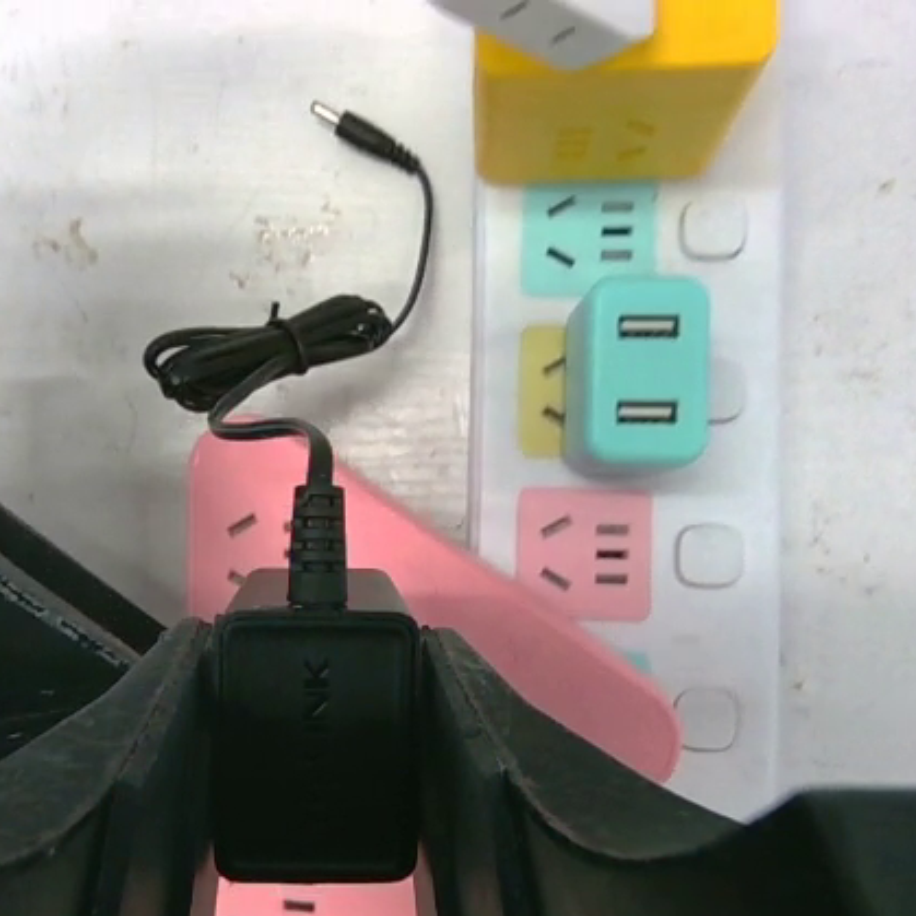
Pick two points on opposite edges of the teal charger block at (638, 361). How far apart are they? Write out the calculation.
Physical size: about 4.1 cm
Endpoints: (638, 276), (638, 471)
Apparent size = 471 - 276 = 195 px
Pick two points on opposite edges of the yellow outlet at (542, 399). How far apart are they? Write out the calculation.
Physical size: about 3.4 cm
Endpoints: (542, 326), (542, 458)
Apparent size = 458 - 326 = 132 px
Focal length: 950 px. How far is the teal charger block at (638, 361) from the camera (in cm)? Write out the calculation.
Distance from the camera = focal length * physical size / apparent size = 950 * 4.1 / 195 = 20.0 cm
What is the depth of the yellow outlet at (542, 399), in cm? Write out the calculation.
Distance from the camera = focal length * physical size / apparent size = 950 * 3.4 / 132 = 24.5 cm
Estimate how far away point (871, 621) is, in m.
0.263
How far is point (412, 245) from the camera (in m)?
0.282
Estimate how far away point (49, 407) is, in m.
0.296
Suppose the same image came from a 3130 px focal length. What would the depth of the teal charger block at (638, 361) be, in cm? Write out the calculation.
Distance from the camera = focal length * physical size / apparent size = 3130 * 4.1 / 195 = 65.8 cm
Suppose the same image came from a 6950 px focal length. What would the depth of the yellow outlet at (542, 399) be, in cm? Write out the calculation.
Distance from the camera = focal length * physical size / apparent size = 6950 * 3.4 / 132 = 179.0 cm
